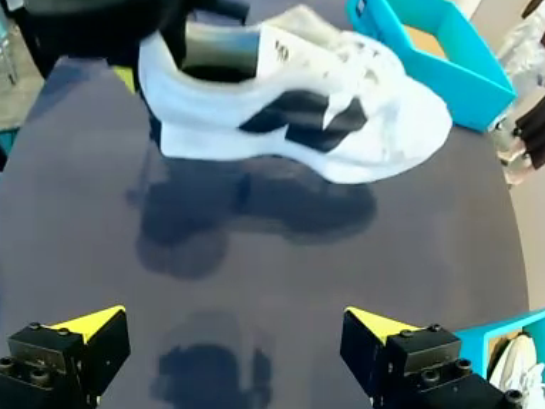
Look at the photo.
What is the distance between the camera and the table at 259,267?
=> 36.4 cm
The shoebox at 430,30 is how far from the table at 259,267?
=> 83.3 cm
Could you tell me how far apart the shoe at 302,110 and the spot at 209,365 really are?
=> 28.7 cm
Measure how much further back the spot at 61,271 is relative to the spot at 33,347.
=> 25.6 cm
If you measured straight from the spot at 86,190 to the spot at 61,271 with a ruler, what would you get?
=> 12.0 cm
